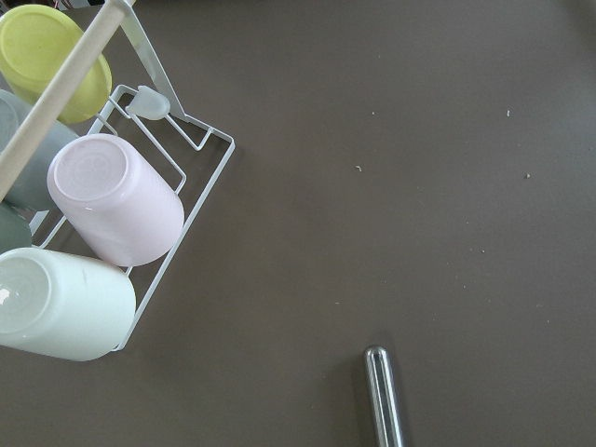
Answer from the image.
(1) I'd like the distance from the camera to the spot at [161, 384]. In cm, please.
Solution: 39.7 cm
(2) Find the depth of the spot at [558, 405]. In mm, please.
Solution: 408 mm
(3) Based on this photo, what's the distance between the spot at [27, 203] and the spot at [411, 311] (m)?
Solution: 0.342 m
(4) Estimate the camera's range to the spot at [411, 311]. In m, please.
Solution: 0.421 m
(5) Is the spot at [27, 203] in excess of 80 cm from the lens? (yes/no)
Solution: No
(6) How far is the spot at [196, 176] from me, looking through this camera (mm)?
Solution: 437 mm
